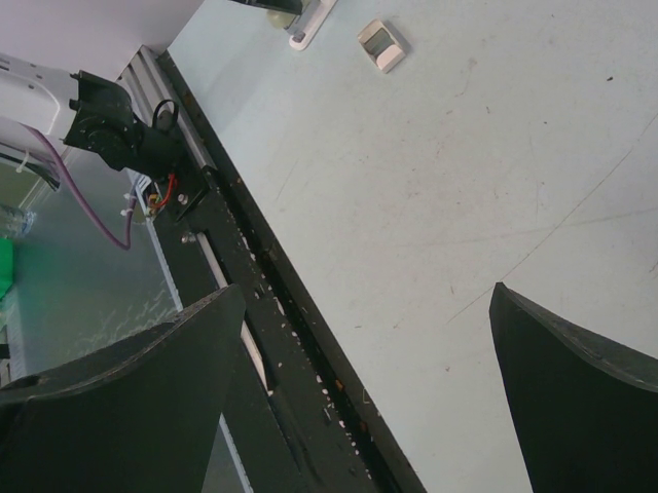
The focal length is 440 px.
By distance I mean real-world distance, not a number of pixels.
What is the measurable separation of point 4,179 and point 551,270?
959 mm

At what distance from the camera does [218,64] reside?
0.665 metres

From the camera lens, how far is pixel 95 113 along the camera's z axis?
519 millimetres

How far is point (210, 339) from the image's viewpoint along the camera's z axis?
121 millimetres

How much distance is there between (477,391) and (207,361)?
267mm

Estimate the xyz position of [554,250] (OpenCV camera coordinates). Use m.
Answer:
(0.171, 0.003, 0.320)

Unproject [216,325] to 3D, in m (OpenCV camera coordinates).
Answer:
(-0.031, 0.022, 0.126)

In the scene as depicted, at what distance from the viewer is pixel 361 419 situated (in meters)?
0.386

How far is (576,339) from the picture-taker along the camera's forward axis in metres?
0.093

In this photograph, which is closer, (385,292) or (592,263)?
(592,263)

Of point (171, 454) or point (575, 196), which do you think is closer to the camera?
point (171, 454)

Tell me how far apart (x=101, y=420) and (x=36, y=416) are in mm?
15

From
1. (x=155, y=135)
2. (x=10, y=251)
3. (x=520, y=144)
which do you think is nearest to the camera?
(x=520, y=144)

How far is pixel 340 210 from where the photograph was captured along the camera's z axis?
455 millimetres

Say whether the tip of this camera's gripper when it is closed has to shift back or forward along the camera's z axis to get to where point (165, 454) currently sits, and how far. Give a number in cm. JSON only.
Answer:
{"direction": "back", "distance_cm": 5.3}

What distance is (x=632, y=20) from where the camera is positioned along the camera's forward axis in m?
0.328

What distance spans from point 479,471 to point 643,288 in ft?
0.570

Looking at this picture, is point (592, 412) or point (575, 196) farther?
point (575, 196)

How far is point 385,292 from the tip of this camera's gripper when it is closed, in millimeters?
254

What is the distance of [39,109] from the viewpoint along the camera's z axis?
1.632 ft

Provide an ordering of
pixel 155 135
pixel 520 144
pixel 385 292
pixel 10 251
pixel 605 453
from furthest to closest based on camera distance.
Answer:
pixel 10 251 > pixel 155 135 > pixel 385 292 > pixel 520 144 > pixel 605 453

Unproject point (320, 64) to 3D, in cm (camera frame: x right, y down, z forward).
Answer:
(-0.9, -21.8, 53.2)

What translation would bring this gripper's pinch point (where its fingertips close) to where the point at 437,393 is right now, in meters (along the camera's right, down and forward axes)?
(0.074, 0.101, 0.197)

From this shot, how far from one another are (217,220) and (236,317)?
17.13 inches

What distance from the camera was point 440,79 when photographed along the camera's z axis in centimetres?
42.3

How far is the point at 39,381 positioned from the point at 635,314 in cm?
32.4

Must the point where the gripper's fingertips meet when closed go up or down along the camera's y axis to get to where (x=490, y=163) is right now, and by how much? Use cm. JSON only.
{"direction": "up", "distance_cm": 8.8}
